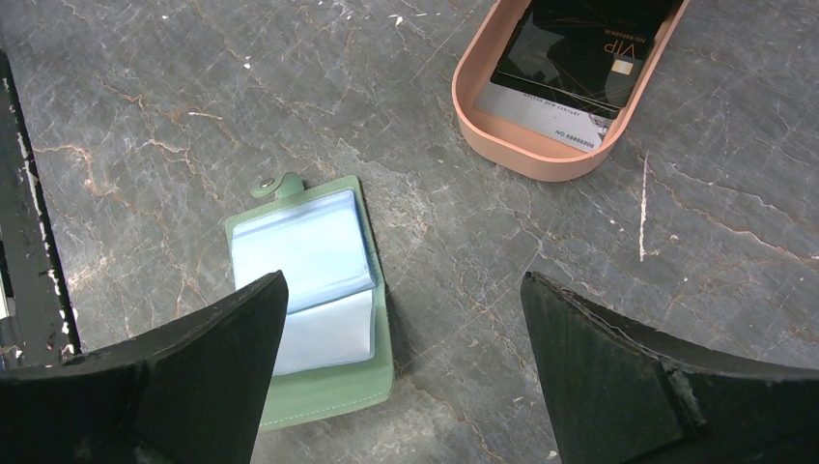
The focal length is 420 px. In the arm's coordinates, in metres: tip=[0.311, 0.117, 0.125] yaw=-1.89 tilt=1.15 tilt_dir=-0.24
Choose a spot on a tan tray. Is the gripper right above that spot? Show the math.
Tan tray: at (541, 161)
Where the gripper would land: (438, 307)
Error right in the image ≈ 0.062 m
Error up in the image ≈ 0.073 m
Image right, in the arm's axes = (cos(yaw), sin(yaw)) = (cos(-1.89), sin(-1.89)) = (-0.314, -0.949)
Image up, in the arm's axes = (-sin(yaw), cos(yaw)) = (0.949, -0.314)
Move = error right · image right + error up · image up = 0.062 · (-0.314, -0.949) + 0.073 · (0.949, -0.314) = (0.050, -0.082) m
Goal = tip + move = (0.311, 0.117) + (0.050, -0.082) = (0.361, 0.035) m
Distance to move = √(0.050² + (-0.082)²) = 0.096 m
Lined up (within 0.02 m)? 0.096 ≥ 0.02, so no
